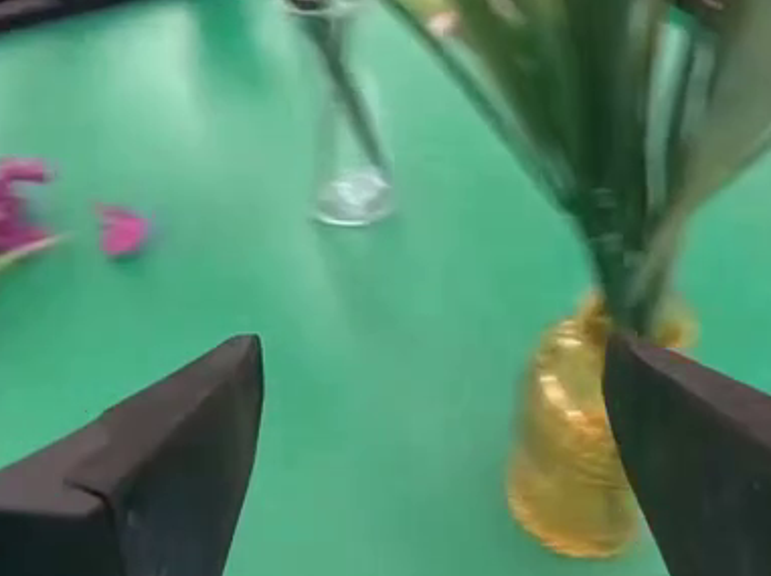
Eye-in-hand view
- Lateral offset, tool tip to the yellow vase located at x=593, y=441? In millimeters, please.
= 63 right
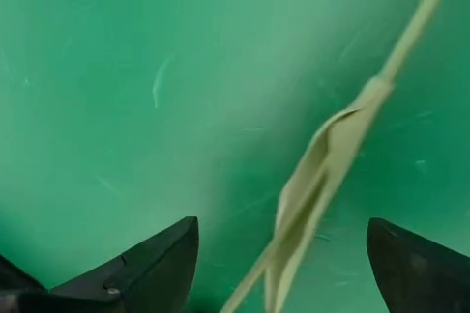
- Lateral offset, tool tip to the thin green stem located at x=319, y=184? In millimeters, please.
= 18 right
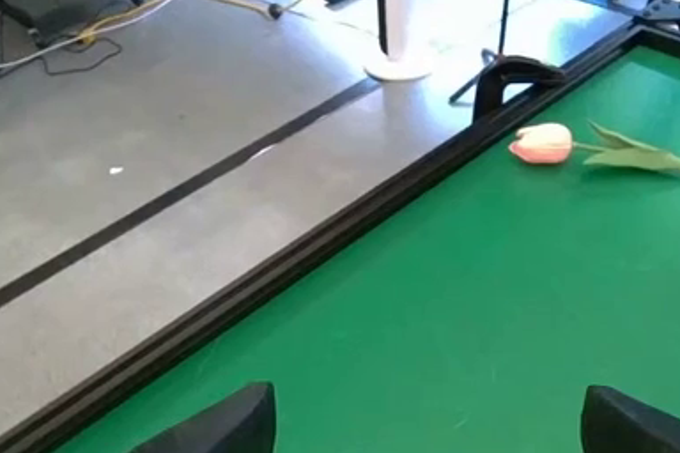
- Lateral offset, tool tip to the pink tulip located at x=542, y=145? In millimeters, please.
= 138 right
